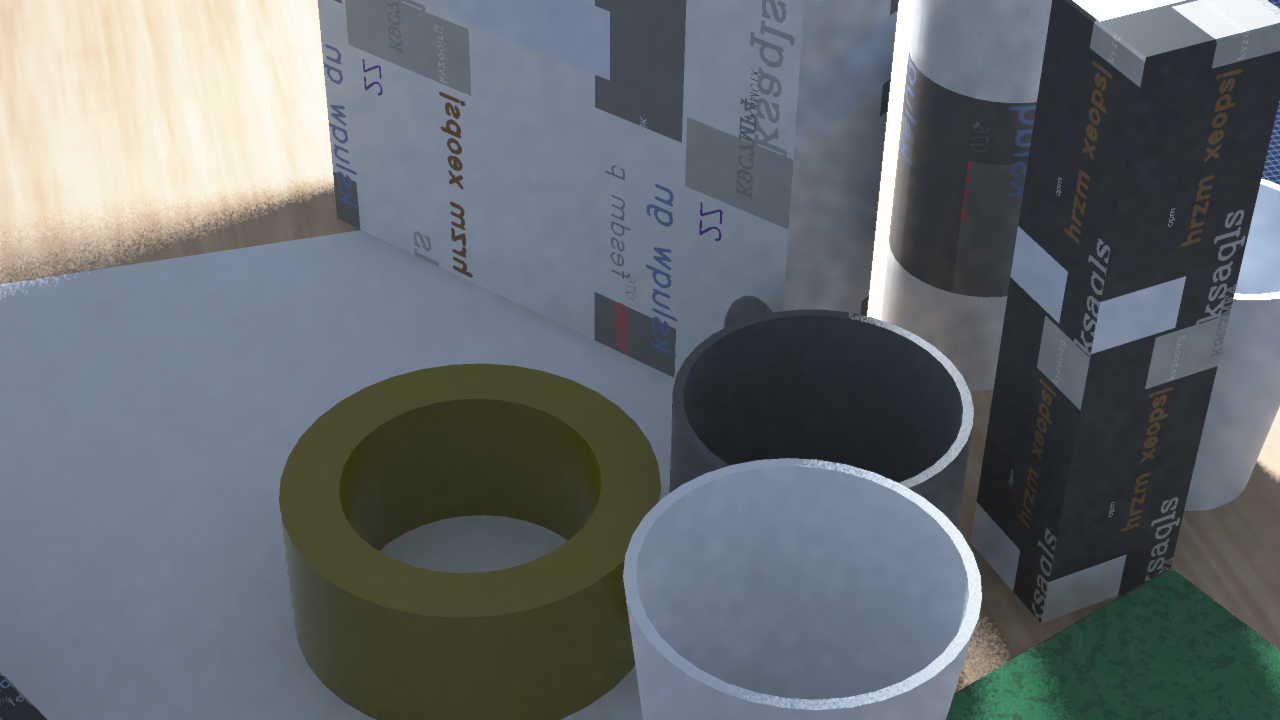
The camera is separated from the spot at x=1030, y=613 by 64.9cm.
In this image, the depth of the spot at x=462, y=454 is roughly 66.2cm.
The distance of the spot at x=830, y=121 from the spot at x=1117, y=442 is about 13.4cm.
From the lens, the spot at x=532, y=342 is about 74.9cm away.
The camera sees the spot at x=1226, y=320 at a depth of 59.8cm.
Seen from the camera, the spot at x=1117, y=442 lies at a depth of 60.9cm.
